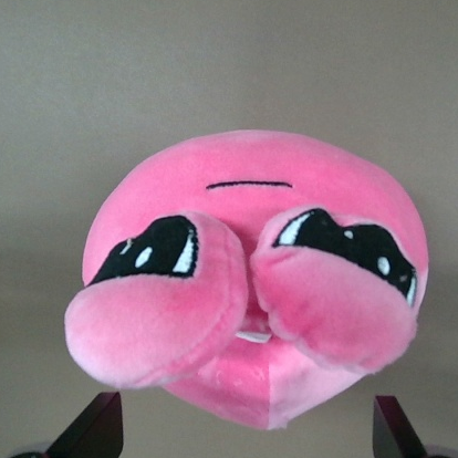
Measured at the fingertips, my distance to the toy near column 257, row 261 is 0.06m.
